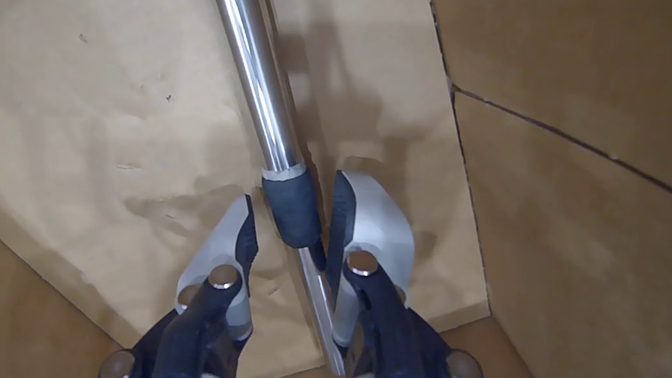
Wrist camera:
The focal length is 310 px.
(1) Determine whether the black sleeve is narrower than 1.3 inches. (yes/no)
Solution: Yes.
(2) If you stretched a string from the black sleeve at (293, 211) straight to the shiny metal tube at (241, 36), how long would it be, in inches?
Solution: Roughly 2.6 inches.
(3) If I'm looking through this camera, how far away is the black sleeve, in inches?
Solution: Roughly 4.9 inches.
